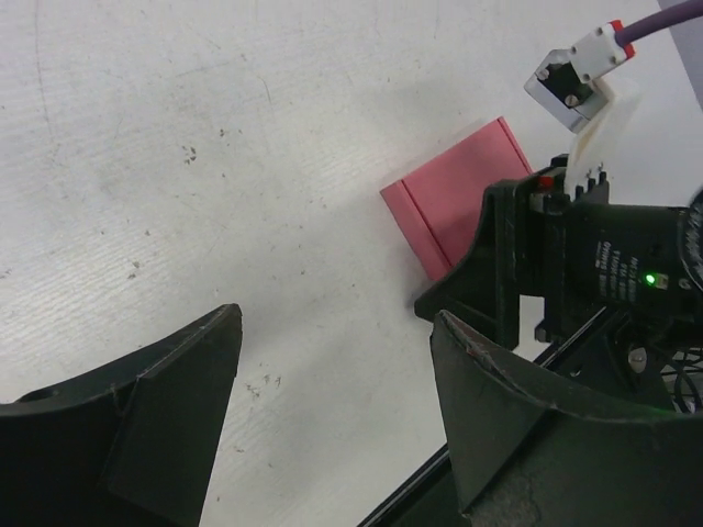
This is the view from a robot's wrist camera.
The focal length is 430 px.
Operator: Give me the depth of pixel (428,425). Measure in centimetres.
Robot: roughly 32 cm
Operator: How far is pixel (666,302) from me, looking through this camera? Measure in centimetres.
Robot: roughly 20 cm
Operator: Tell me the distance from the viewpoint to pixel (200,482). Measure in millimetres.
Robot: roughly 113 mm
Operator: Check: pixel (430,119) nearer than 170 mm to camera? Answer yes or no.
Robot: no
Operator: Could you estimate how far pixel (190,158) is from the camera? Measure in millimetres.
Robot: roughly 266 mm
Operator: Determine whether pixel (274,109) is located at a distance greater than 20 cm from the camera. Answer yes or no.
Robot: yes
